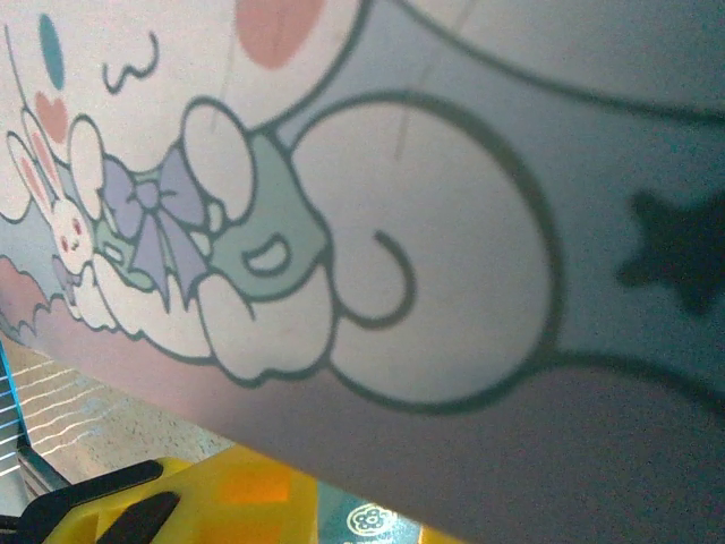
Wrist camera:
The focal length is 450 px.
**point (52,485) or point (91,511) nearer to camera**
point (91,511)

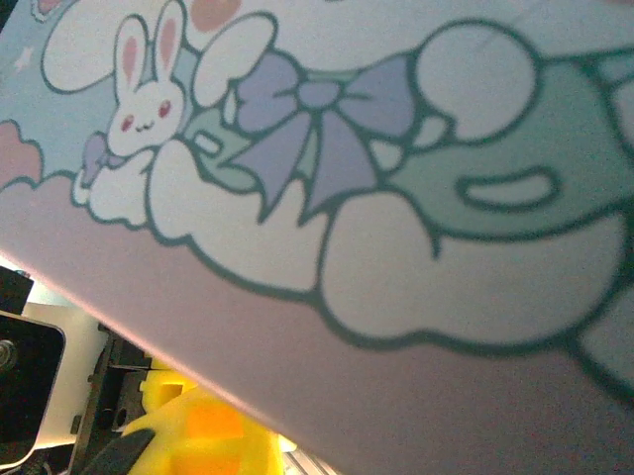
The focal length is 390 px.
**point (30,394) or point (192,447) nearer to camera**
point (192,447)

